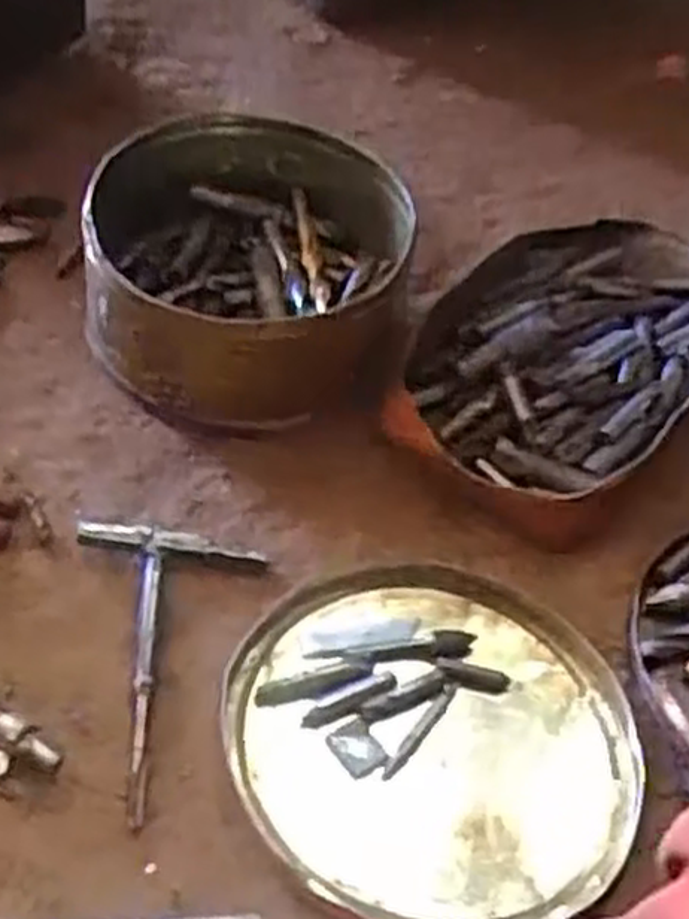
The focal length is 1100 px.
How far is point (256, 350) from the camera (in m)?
0.606
